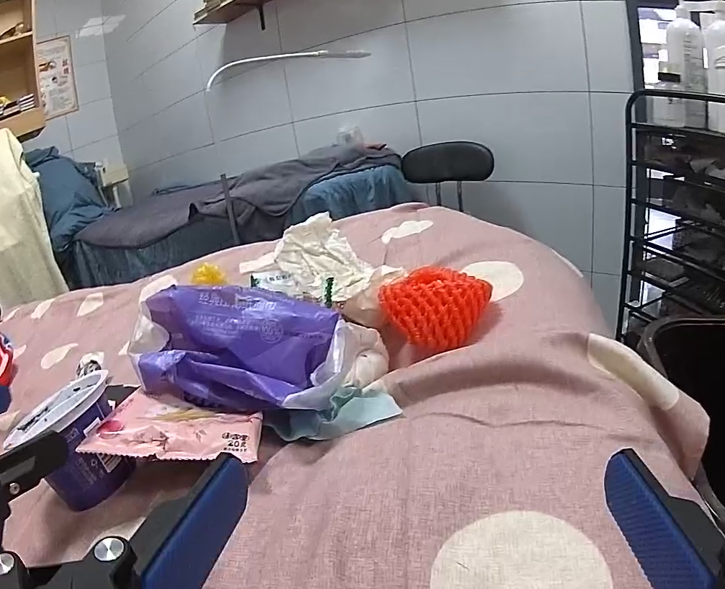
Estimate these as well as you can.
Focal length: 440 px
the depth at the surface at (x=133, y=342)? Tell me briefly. I'd say 0.28 m.
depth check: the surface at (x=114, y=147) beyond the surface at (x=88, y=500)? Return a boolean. True
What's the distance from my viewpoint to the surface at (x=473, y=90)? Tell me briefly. Roughly 1.31 m.
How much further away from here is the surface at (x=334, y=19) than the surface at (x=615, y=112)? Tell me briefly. Around 0.40 m, I think.
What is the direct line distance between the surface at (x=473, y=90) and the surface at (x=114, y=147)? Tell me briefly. I get 2.56 m.
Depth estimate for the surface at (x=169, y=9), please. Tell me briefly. I'd estimate 1.93 m.
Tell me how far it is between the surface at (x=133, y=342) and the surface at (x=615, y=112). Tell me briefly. My estimate is 1.32 m.
